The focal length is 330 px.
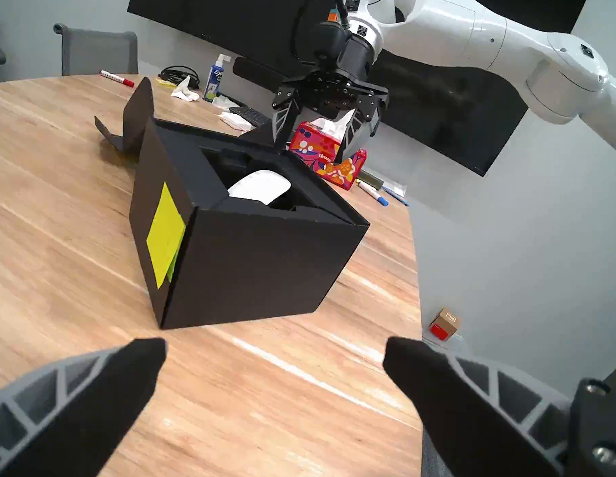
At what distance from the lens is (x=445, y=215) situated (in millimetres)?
1495

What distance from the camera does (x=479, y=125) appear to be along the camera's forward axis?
121.2cm

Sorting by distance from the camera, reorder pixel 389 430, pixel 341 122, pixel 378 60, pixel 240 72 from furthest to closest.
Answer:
pixel 240 72 → pixel 378 60 → pixel 341 122 → pixel 389 430

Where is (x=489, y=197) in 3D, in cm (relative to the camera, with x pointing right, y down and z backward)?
(78.8, -17.9, -142.6)

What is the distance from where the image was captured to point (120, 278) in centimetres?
35.8

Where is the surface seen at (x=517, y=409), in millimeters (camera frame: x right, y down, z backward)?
(45, 36, -65)

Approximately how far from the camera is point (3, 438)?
4.8 centimetres

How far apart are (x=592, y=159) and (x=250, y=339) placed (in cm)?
160.2

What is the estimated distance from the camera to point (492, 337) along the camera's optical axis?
1.696 metres

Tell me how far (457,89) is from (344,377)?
1168 millimetres

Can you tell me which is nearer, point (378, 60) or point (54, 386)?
point (54, 386)

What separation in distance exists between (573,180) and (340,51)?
1.419 m

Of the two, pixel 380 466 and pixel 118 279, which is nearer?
pixel 380 466

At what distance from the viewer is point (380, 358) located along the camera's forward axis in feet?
1.490

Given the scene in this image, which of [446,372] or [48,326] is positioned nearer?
[446,372]

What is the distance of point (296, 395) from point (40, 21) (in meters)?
2.260

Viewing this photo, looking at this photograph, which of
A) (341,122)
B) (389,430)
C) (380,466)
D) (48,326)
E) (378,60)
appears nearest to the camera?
(48,326)

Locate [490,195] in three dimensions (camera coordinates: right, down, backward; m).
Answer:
(0.791, -0.188, -1.423)

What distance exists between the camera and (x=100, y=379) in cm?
7.2

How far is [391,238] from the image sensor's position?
0.868 m

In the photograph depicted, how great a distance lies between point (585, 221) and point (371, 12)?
59.03 inches

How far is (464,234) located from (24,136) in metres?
1.594

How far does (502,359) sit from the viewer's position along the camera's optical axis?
1741mm
